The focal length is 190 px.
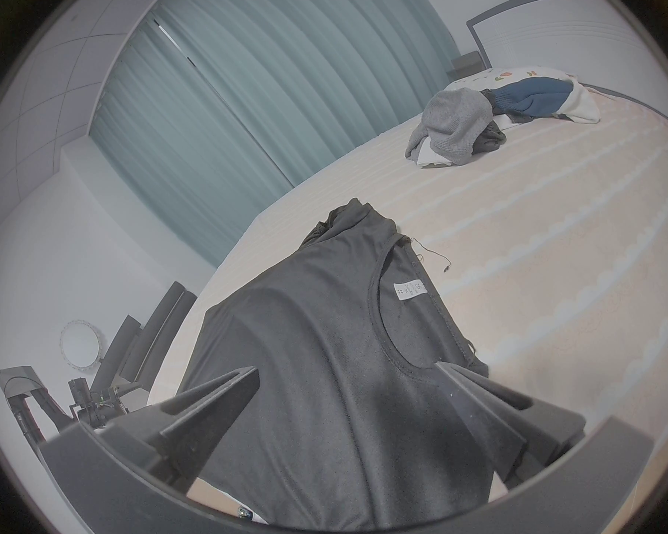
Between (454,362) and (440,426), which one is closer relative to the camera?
(440,426)

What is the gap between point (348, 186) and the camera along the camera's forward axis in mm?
577

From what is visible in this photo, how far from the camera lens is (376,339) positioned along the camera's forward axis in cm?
17.7

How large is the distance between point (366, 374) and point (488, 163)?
0.39 m

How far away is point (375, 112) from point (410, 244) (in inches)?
56.90

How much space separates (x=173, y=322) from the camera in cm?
161.0

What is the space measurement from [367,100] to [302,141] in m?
0.57

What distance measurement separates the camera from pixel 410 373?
13.6 centimetres

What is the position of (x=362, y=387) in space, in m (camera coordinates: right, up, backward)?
(0.025, -0.106, -0.150)

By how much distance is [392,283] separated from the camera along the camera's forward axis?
0.21m

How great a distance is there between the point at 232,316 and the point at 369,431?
38.9cm

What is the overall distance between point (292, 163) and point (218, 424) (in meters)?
1.68

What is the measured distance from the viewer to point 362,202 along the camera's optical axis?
0.42m

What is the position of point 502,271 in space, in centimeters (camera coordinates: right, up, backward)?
(15.9, -0.3, -14.4)

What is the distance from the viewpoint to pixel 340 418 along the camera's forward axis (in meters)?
0.14

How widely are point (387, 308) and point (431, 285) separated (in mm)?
52

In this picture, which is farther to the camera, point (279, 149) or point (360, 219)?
point (279, 149)

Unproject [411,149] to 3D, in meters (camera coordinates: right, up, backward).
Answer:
(0.200, 0.310, -0.434)

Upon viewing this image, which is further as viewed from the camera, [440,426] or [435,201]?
[435,201]

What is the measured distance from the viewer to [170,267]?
1867mm

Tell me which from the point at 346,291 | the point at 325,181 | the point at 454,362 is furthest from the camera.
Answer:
the point at 325,181

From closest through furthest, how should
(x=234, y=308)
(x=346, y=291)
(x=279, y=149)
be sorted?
(x=346, y=291) → (x=234, y=308) → (x=279, y=149)

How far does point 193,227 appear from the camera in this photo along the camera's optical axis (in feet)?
6.34
